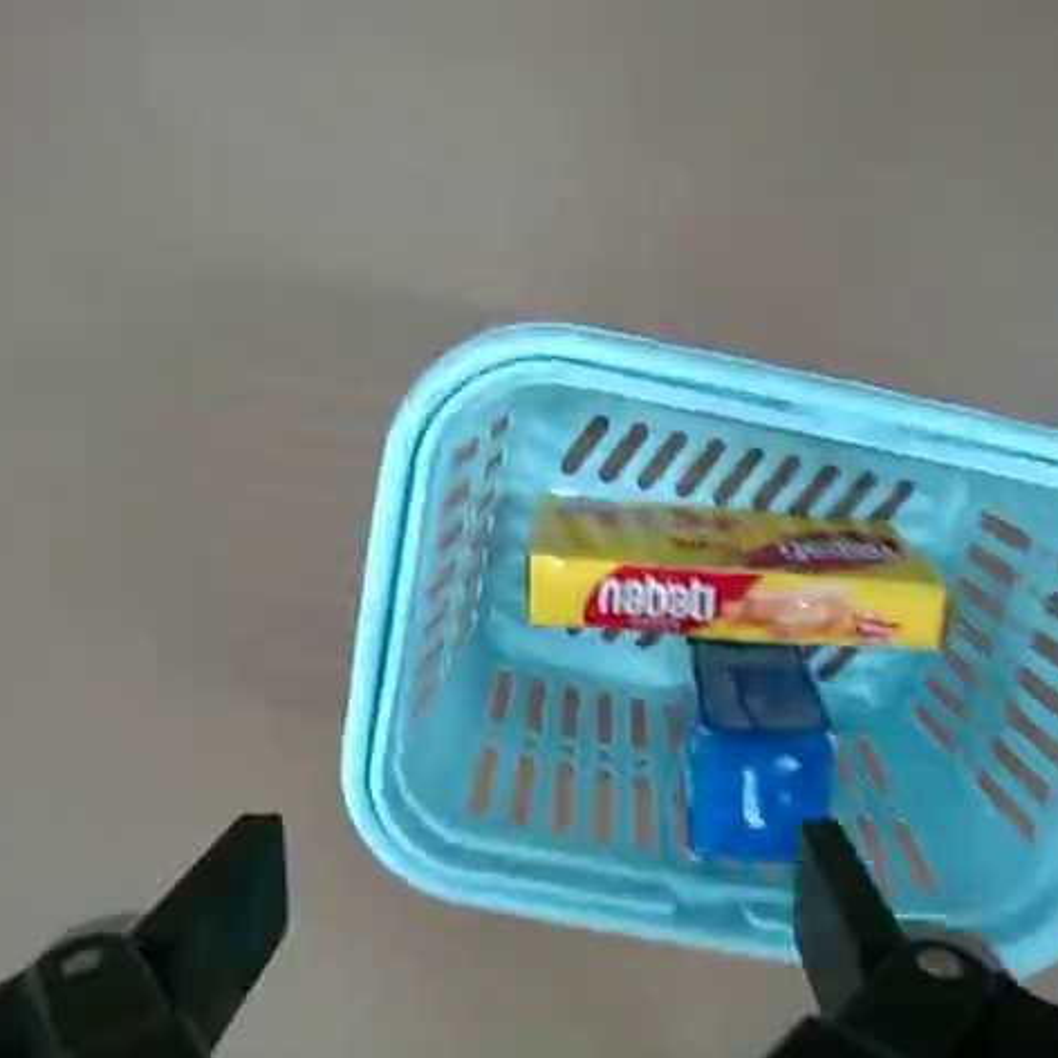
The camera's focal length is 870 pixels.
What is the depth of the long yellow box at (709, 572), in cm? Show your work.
Physical size: about 19.5 cm
Edges: (531, 560), (944, 590)
Apparent size = sqrt((944 - 531)^2 + (590 - 560)^2) = 414 px
Depth = focal length * physical size / apparent size = 870 * 19.5 / 414 = 41.0 cm
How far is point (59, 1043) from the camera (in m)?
0.080
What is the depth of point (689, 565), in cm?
40.9
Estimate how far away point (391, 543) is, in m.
0.312
